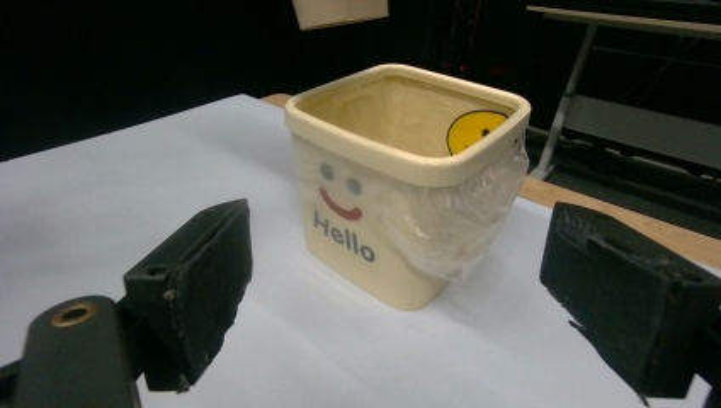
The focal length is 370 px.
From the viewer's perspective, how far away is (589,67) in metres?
1.654

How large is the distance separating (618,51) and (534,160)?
0.560m

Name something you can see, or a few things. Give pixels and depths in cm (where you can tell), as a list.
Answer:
- clear plastic film [463,218]
- tub [400,179]: 23.5 cm

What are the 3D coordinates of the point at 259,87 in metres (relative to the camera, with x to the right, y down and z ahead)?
(-0.327, -0.386, 1.208)

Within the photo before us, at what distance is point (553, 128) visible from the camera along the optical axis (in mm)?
1598

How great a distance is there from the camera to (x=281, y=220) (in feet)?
1.342

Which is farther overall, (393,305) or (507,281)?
(507,281)

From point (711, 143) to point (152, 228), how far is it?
1.871 meters

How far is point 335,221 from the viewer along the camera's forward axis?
30.4cm

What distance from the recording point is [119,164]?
49.6cm

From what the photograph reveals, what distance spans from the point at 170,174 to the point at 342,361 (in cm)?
34.9

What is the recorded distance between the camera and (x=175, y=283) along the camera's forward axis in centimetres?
6.2

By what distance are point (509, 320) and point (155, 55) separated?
0.968 meters

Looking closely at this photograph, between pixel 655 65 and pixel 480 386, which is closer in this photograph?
pixel 480 386

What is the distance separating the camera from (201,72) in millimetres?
1007

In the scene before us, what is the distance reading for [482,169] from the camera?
0.816 feet

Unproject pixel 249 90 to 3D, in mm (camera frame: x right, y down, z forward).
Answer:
(-351, -366, 1178)

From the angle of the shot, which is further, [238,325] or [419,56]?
[419,56]
